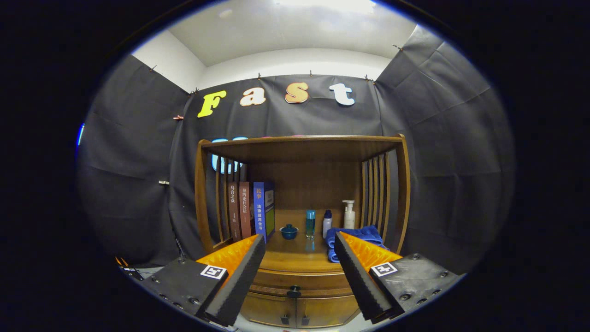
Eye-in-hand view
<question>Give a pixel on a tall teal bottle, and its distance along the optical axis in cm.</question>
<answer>(x=311, y=223), 55.8 centimetres</answer>
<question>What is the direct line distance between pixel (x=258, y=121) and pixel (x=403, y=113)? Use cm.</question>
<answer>113.2</answer>
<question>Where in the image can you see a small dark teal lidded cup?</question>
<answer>(x=289, y=231)</answer>
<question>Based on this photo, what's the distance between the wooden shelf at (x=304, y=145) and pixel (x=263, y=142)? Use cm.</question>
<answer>10.5</answer>
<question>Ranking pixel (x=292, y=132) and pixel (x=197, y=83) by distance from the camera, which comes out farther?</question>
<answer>pixel (x=197, y=83)</answer>
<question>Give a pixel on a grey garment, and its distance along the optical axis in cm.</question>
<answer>Not in the image</answer>
